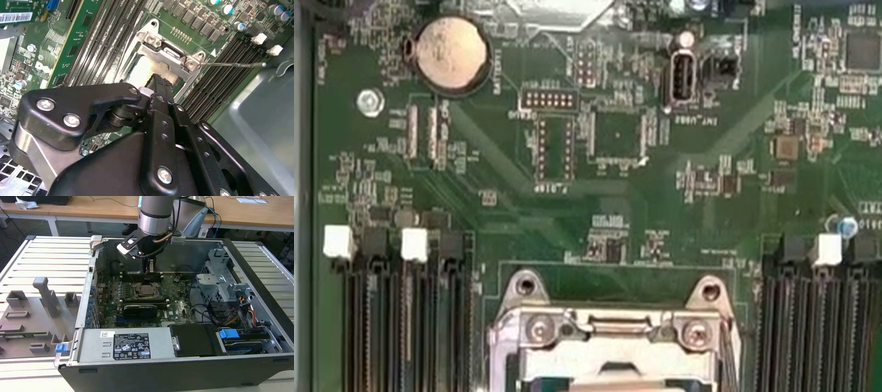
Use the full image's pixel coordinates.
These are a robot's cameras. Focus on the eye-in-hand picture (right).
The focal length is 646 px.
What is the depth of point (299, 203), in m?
0.182
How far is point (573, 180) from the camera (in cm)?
19.1
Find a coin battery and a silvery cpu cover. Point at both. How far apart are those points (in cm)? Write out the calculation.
Coin battery: at (453, 55), depth ~ 18.1 cm
Silvery cpu cover: at (615, 332), depth ~ 18.9 cm
Gap across the image ~ 9.1 cm
Depth gap = 18.9 - 18.1 = 0.8 cm
Straight-line distance = sqrt(gap across the image**2 + depth gap**2) = sqrt(9.1**2 + 0.8**2) = 9.1 cm
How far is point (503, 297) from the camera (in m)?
0.192
